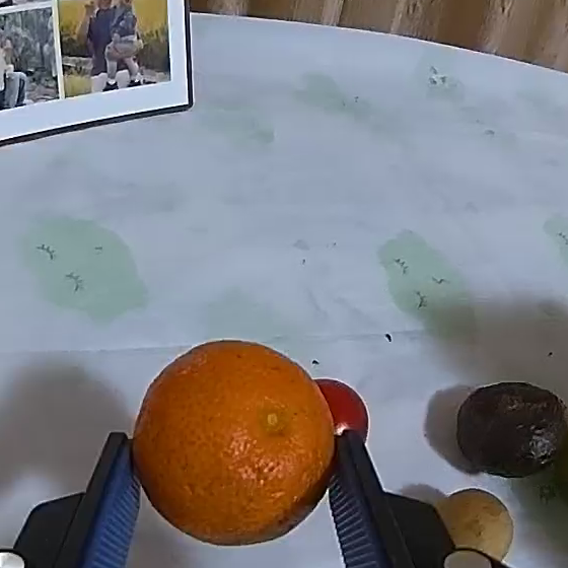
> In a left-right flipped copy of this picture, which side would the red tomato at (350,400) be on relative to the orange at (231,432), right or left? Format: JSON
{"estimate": "left"}
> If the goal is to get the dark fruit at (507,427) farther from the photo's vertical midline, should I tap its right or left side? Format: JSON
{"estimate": "left"}
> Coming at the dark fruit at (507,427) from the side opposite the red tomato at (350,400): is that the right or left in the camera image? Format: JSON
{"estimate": "right"}
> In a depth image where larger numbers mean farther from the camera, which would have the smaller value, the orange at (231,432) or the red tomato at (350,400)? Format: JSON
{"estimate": "the orange"}
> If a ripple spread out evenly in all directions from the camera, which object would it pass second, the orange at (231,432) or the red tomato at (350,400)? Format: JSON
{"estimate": "the red tomato"}
